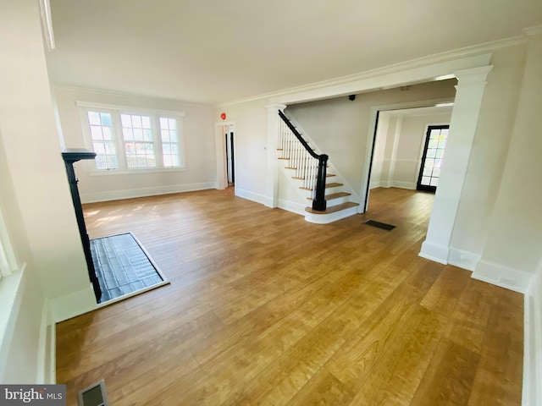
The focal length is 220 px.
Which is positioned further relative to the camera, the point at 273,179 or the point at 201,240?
the point at 273,179

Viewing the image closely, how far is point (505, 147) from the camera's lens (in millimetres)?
2355

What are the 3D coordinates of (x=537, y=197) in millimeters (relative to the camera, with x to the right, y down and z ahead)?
(2634, -54, 2164)

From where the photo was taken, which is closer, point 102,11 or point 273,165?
point 102,11

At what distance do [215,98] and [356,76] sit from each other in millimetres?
3456

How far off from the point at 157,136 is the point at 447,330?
6785 millimetres

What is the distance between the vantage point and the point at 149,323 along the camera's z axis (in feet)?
5.92

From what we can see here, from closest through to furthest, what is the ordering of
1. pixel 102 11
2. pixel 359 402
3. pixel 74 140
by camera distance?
pixel 359 402 → pixel 102 11 → pixel 74 140

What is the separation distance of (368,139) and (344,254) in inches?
106

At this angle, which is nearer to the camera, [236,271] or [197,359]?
[197,359]

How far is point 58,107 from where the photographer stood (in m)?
4.54

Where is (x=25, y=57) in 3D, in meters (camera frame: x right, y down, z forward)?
(-1.53, -0.91, 1.37)

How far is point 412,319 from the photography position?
1906 mm

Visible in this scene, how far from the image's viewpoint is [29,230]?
60.5 inches

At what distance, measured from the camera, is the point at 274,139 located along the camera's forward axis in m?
4.88

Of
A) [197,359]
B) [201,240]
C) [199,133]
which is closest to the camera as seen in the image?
[197,359]

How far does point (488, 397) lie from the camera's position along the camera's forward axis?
1.32m

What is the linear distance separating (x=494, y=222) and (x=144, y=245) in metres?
4.37

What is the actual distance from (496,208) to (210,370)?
3.18 meters

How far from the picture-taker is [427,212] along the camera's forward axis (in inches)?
200

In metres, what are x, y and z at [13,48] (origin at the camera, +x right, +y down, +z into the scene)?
(-1.57, -0.94, 1.33)

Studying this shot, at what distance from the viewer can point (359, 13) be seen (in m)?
1.84

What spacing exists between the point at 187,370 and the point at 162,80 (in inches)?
173
